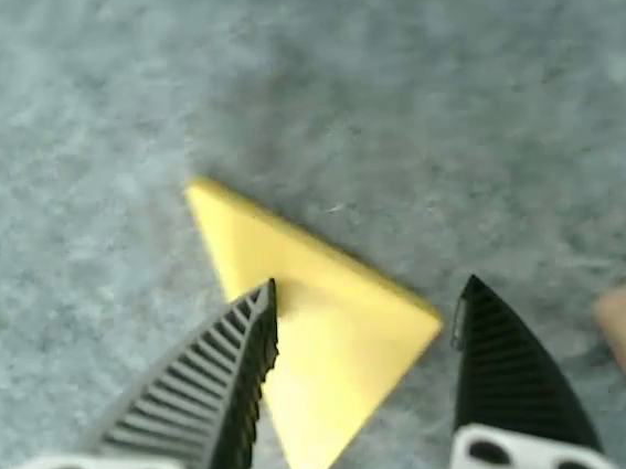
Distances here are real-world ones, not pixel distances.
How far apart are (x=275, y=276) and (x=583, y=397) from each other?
92 mm

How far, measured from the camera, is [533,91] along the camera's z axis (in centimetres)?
10.7

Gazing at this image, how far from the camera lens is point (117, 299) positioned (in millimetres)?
126

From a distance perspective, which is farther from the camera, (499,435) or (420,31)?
(420,31)

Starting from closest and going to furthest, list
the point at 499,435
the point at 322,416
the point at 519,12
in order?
1. the point at 499,435
2. the point at 519,12
3. the point at 322,416

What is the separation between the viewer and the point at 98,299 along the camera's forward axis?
126 mm

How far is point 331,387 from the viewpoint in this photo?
12.2cm

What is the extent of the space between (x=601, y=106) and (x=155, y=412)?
0.109 metres

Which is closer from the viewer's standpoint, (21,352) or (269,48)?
(269,48)

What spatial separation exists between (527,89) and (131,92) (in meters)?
0.085

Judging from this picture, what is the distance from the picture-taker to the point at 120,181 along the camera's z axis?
115 millimetres

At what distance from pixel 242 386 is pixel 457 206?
6.3 cm

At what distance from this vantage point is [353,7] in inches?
4.01

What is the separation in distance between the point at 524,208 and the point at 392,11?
5.4 centimetres

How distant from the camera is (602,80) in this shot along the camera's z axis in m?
0.106

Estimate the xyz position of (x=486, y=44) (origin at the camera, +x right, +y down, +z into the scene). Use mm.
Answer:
(36, -40, 104)

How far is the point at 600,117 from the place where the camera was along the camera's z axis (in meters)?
0.109

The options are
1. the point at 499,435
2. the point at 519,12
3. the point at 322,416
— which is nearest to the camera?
the point at 499,435

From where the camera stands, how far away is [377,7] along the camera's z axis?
0.102m

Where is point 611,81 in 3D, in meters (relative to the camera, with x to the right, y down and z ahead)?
(0.064, -0.033, 0.107)

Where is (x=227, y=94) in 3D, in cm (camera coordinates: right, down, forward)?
(-1.8, -3.0, 10.8)

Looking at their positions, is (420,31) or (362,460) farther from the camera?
(362,460)

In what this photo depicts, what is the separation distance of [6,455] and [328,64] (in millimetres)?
139
